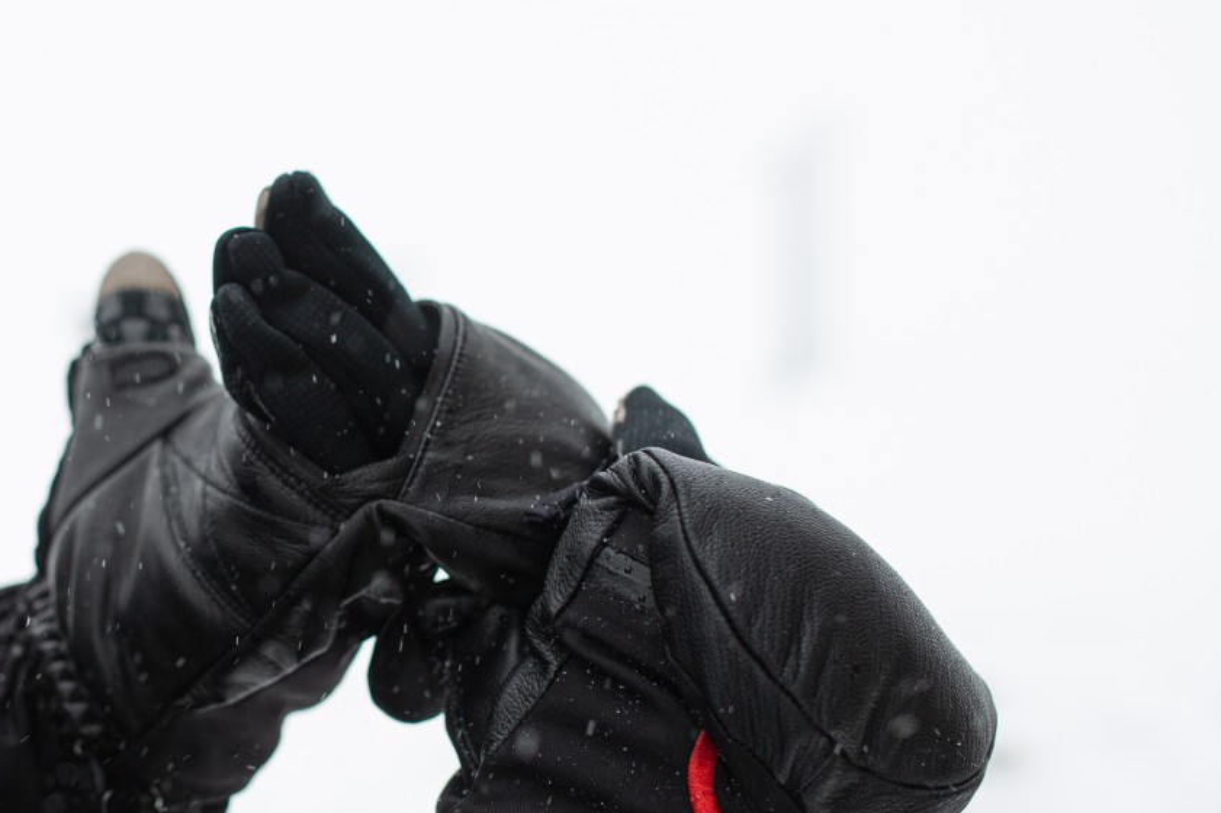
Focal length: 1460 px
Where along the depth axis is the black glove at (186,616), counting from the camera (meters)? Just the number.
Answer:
0.478
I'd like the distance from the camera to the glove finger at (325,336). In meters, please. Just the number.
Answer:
0.423
